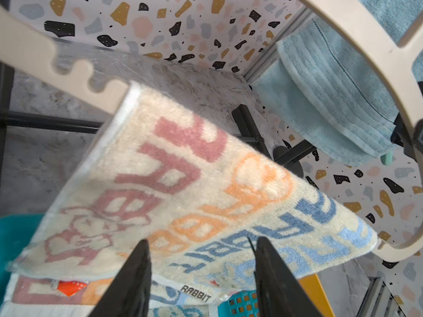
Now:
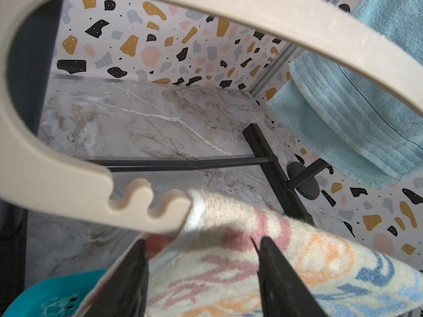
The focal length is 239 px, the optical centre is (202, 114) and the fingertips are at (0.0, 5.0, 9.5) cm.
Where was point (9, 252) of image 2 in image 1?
out of view
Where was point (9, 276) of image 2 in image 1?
out of view
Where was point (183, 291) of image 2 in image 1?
[135, 202]
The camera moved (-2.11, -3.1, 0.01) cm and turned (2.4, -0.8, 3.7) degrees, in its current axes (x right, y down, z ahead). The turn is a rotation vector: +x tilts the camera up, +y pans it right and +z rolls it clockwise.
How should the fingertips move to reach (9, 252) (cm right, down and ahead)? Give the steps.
Match in image 1: out of view, so can't triangulate
Estimated depth ≈ 24.5 cm
Right of the camera ≈ -19.8 cm
Down from the camera ≈ 13.2 cm
Offset = (right, down, depth) - fingertips = (-19.8, 13.2, 24.5) - (0.0, 5.0, 9.5) = (-19.8, 8.2, 15.0) cm
Between the fingers? no
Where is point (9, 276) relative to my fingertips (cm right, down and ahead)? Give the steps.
Match in image 1: out of view, so can't triangulate
Estimated depth ≈ 23.5 cm
Right of the camera ≈ -19.0 cm
Down from the camera ≈ 14.9 cm
Offset = (right, down, depth) - fingertips = (-19.0, 14.9, 23.5) - (0.0, 5.0, 9.5) = (-19.0, 9.9, 14.0) cm
Between the fingers? no
